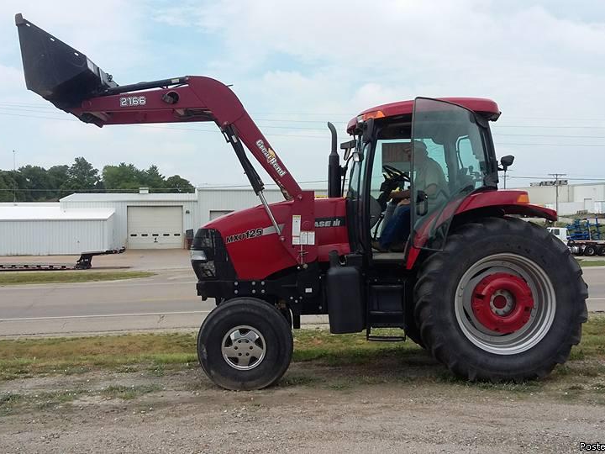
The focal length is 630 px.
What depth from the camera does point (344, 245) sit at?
630 cm

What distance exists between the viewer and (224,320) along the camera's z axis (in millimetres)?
5812

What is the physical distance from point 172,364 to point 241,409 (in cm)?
221

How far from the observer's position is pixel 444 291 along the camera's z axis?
570 cm

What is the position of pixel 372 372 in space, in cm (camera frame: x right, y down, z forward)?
(73, 150, 655)

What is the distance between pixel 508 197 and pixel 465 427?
232cm

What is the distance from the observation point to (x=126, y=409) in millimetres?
5347

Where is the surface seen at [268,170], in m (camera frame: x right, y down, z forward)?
(-0.34, -0.57, 6.34)

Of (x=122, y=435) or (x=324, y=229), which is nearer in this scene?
(x=122, y=435)

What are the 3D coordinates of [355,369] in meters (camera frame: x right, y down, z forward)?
(0.57, 1.51, 6.71)

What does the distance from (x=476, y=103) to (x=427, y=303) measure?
2023 mm

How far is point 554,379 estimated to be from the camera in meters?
5.92

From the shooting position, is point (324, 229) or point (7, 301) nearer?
point (324, 229)

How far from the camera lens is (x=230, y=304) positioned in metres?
5.91

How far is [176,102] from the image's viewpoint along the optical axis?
242 inches

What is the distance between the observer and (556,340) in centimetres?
584

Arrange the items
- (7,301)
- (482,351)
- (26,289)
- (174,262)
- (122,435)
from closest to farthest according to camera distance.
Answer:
(122,435)
(482,351)
(7,301)
(26,289)
(174,262)

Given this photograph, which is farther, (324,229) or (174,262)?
(174,262)

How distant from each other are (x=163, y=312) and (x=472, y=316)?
9325 mm

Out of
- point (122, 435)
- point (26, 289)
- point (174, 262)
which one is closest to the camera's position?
point (122, 435)

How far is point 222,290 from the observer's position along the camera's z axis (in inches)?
246

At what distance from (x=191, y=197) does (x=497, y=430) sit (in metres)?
47.9

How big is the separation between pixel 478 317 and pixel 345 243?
1.46m
